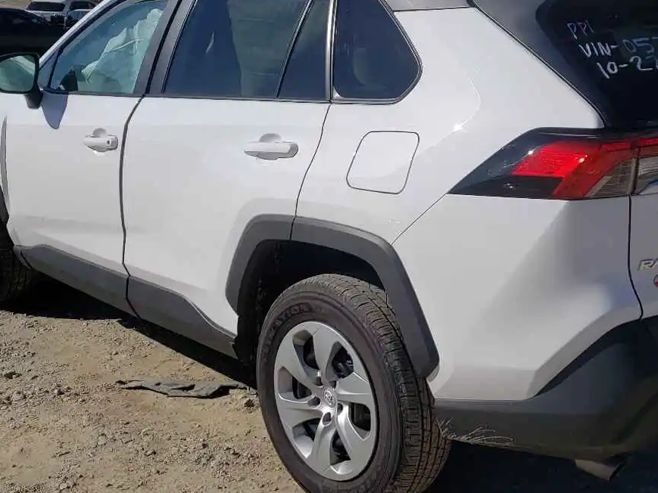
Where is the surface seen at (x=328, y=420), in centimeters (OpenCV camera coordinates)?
(0, 59, 339)

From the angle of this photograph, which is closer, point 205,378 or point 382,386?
point 382,386

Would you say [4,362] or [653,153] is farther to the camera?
[4,362]

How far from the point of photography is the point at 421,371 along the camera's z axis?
9.81ft

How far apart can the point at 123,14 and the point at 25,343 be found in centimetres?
174

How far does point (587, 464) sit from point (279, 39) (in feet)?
6.22

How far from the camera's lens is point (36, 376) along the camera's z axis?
474 centimetres

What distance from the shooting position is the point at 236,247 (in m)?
3.58

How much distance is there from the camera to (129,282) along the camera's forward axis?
14.0ft

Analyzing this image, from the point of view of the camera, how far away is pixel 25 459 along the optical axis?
3.95 metres

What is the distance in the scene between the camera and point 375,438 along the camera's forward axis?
3180mm

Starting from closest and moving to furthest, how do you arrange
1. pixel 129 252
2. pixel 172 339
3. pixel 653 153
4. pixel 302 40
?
1. pixel 653 153
2. pixel 302 40
3. pixel 129 252
4. pixel 172 339

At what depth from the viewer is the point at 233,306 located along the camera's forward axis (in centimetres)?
369

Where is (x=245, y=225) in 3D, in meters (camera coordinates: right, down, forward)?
(-0.29, -0.08, 3.52)

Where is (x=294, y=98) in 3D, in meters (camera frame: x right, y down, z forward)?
(-0.12, -0.53, 3.48)

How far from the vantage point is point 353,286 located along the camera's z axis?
126 inches

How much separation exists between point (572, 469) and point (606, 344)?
116cm

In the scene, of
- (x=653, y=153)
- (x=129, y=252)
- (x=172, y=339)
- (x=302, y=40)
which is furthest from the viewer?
(x=172, y=339)

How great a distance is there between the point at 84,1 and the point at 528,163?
33.8m

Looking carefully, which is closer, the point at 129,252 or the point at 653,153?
the point at 653,153

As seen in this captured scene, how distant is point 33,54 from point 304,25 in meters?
2.09

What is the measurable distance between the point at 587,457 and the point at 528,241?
678 mm

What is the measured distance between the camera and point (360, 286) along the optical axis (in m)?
3.20
